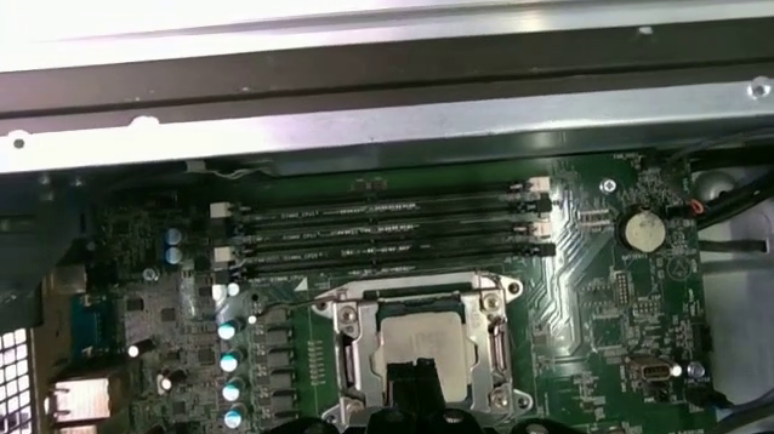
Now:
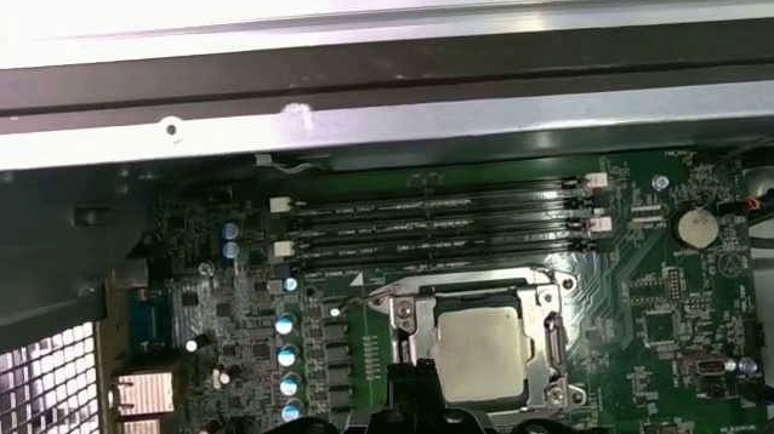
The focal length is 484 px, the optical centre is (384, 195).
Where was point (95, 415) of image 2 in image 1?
[28, 422]
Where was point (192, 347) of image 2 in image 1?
[134, 352]
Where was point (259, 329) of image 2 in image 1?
[203, 334]
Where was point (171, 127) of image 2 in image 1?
[20, 141]
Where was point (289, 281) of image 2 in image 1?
[231, 287]
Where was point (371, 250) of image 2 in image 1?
[316, 255]
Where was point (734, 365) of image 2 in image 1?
[680, 370]
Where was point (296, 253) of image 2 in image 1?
[238, 259]
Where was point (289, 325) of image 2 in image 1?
[231, 330]
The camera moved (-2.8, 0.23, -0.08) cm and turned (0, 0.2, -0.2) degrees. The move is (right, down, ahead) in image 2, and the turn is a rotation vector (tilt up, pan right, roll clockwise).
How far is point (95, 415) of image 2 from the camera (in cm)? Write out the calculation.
In image 1: (28, 422)
Lens distortion: small
With the camera's turn undone = (28, 422) rotated by (0, -0.2, 0.2) degrees = (25, 421)
Disparity in x = 25 - 95 = -70 px
Pixels from centre = 25 - 384 = -359 px
Depth = (focal length * move right - pixels from centre * move ahead) / disparity = (484 * (-2.8) - (-359) * (-0.08)) / (-70) = (-1355.2 - 28.72) / (-70) = -1383.92 / (-70) = 19.8 cm
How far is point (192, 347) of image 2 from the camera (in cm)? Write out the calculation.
In image 1: (134, 352)
Lens distortion: small
With the camera's turn undone = (134, 352) rotated by (0, -0.2, 0.2) degrees = (131, 351)
Disparity in x = 131 - 192 = -61 px
Pixels from centre = 131 - 384 = -253 px
Depth = (focal length * move right - pixels from centre * move ahead) / disparity = (484 * (-2.8) - (-253) * (-0.08)) / (-61) = (-1355.2 - 20.24) / (-61) = -1375.44 / (-61) = 22.5 cm
